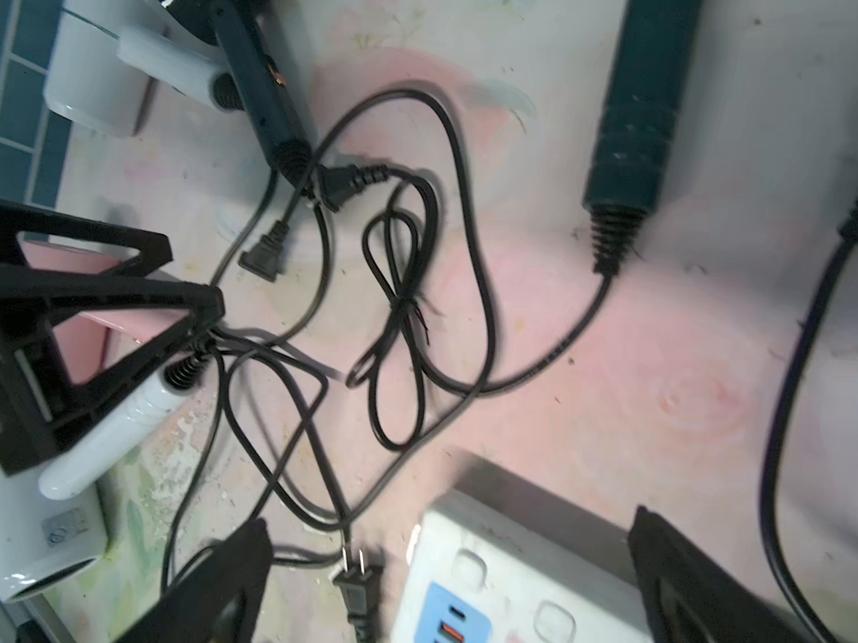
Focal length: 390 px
Input: In a mirrored copy of the camera image, which side of the power strip at (494, 587) would the black plug at (357, 582) appear on: right or left? Return JSON.
Output: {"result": "right"}
Input: With the photo rotated by two full turns, is the power strip at (494, 587) to the left or right of the black plug at (357, 582)? Return JSON.
Output: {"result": "right"}
